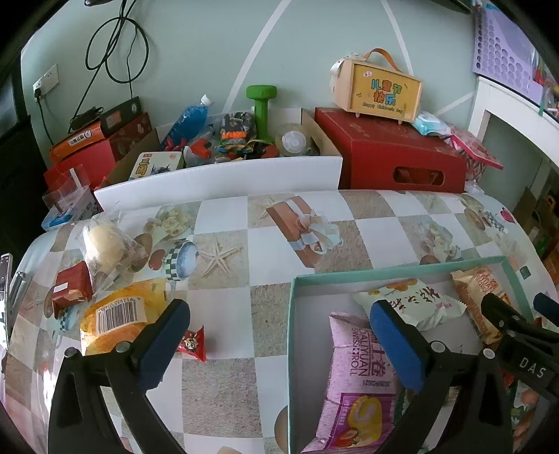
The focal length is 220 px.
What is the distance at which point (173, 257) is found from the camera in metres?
0.21

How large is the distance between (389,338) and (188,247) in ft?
0.66

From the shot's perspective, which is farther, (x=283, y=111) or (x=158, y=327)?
(x=283, y=111)

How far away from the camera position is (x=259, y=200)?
260mm

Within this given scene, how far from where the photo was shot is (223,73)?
392 mm

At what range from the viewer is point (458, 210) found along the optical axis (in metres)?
0.25

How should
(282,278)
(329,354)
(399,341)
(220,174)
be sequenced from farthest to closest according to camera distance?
1. (220,174)
2. (282,278)
3. (329,354)
4. (399,341)

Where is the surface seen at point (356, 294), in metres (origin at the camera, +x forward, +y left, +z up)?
(0.174, -0.067, -0.047)

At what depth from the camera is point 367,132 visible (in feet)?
1.14

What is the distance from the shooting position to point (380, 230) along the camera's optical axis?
22.6cm

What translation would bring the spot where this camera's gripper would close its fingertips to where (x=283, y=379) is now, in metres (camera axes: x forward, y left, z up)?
(0.005, -0.004, -0.068)

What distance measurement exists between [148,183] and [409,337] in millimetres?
331

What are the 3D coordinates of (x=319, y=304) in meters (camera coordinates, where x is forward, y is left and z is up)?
(0.171, -0.034, -0.053)

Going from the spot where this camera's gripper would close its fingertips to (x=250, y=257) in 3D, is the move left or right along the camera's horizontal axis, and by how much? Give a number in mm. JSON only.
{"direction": "left", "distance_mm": 27}

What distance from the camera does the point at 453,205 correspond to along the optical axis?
261 mm

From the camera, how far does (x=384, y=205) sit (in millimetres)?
253

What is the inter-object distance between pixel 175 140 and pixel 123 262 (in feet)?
1.11

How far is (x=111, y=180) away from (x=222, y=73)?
1.157ft

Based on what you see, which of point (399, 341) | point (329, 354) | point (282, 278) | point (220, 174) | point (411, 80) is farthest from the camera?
point (411, 80)

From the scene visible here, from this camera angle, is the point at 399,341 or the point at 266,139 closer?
the point at 399,341

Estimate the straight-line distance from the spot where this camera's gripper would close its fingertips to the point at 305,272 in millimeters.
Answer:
72

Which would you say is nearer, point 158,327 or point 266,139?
point 158,327

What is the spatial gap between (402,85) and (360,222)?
16.09 inches

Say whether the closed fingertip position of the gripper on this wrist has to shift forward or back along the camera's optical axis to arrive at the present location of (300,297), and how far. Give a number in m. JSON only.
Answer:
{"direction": "forward", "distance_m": 0.043}

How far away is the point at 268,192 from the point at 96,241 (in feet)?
0.76

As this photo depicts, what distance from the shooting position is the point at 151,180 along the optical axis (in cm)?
26.0

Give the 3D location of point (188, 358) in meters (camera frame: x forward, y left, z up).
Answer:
(0.142, 0.072, -0.095)
